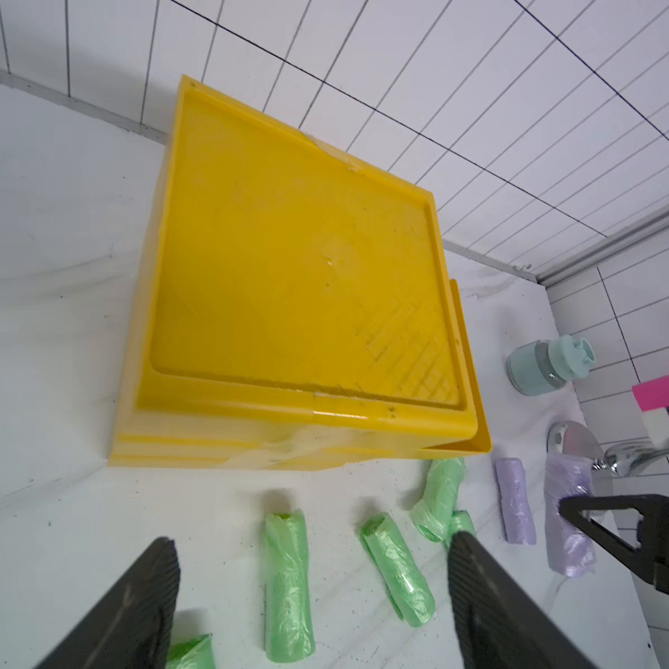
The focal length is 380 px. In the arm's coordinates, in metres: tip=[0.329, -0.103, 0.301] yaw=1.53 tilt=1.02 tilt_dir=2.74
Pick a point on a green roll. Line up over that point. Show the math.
Green roll: pixel (286, 584)
Going straight down, the gripper lands at: (136, 535)
Gap right in the image ≈ 0.127 m
Gap up in the image ≈ -0.037 m
Image right, in the arm's axes = (cos(yaw), sin(yaw)) = (cos(1.53), sin(1.53)) = (0.041, 0.999)
Image up, in the arm's axes = (-sin(yaw), cos(yaw)) = (-0.999, 0.041)
Move = gap right × image right + gap up × image up = 0.127 × (0.041, 0.999) + (-0.037) × (-0.999, 0.041) = (0.042, 0.125) m
New position = tip + move = (0.329, -0.103) + (0.042, 0.125) = (0.371, 0.022) m
Distance to move = √(0.042² + 0.125²) = 0.132 m
Lined up to begin with (within 0.02 m)? 0.132 ≥ 0.02, so no
